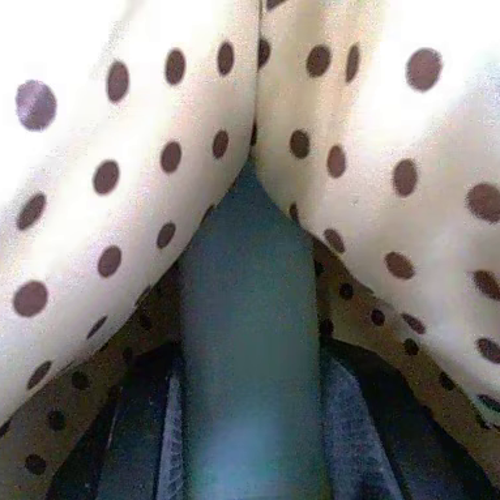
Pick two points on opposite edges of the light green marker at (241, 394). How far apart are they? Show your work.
Actual size ≈ 2.3 cm
Opposite edges: (184, 396), (319, 393)
Apparent size = √((319 − 184)² + (396 − 393)²) = 135 px
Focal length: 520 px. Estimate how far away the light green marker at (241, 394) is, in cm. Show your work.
Distance from the camera = focal length × actual size ÷ apparent size = 520 × 2.3 ÷ 135 = 8.9 cm
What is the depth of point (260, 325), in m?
0.09
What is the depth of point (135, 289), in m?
0.07
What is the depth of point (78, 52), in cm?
5.4
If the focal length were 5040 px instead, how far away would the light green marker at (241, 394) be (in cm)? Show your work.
Distance from the camera = focal length × actual size ÷ apparent size = 5040 × 2.3 ÷ 135 = 85.9 cm
